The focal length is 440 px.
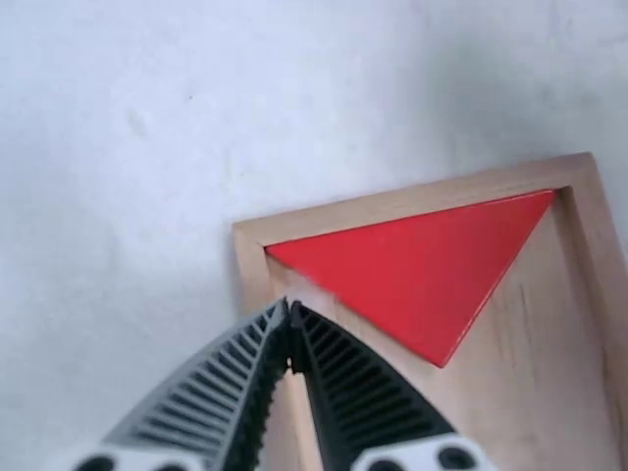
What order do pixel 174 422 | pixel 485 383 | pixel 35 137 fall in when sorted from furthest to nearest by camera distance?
1. pixel 35 137
2. pixel 485 383
3. pixel 174 422

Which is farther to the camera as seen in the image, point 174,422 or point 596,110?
point 596,110

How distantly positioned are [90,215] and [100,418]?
71 mm

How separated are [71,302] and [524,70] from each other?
0.181 meters

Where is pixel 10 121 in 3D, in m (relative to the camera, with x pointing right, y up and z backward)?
(-0.115, 0.044, -0.167)

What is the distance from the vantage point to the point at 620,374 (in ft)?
0.461

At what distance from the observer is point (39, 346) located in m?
0.157

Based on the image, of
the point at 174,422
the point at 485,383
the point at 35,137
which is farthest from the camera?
the point at 35,137

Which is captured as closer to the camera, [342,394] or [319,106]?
[342,394]

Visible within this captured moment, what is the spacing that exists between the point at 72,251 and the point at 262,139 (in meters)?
0.079

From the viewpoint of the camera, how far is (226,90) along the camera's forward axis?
0.164 meters

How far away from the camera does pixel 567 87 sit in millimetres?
157

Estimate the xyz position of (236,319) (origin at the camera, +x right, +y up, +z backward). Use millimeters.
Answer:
(-27, -29, -154)

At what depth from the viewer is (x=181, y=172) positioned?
6.35 inches

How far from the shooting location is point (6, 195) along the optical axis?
0.538 ft

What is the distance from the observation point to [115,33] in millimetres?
169

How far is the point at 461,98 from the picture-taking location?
159 mm

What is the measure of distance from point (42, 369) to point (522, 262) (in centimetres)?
17.0

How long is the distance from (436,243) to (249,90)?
87 mm

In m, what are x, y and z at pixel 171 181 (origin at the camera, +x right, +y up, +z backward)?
(-0.052, 0.020, -0.161)

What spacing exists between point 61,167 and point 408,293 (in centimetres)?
13.3

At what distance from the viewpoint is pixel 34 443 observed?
153 millimetres
